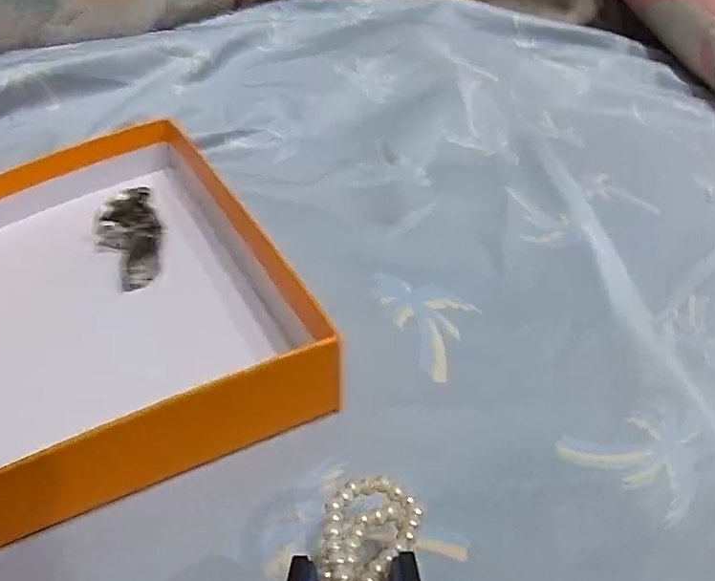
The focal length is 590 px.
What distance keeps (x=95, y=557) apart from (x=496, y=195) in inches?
9.10

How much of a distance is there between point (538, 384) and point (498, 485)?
4.5cm

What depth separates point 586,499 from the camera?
15.6cm

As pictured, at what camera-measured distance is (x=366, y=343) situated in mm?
209

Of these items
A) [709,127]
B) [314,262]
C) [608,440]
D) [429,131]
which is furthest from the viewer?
[709,127]

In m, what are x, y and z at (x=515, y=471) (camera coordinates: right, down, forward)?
(0.048, 0.053, 0.165)

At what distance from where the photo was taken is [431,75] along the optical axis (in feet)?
1.238

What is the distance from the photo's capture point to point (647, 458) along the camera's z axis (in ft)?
0.544

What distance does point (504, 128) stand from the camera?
0.364 m

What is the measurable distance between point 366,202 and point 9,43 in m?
0.307

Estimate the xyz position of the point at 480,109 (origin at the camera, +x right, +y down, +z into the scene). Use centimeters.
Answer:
(7.9, -12.2, 37.0)

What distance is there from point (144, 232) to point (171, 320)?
2.13 inches

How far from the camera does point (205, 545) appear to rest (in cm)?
14.5

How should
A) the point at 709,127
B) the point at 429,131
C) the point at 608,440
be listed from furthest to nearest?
the point at 709,127
the point at 429,131
the point at 608,440

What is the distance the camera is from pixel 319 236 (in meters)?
0.261

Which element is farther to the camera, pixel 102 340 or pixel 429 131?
pixel 429 131

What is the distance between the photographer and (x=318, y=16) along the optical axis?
0.442 metres

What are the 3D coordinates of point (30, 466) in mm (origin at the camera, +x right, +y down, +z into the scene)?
(-86, 42, 131)

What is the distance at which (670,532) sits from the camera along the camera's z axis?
0.145 meters

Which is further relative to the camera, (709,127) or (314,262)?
(709,127)

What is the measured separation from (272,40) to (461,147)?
6.50 inches

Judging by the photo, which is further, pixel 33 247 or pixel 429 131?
pixel 429 131

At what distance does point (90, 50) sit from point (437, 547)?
1.152ft
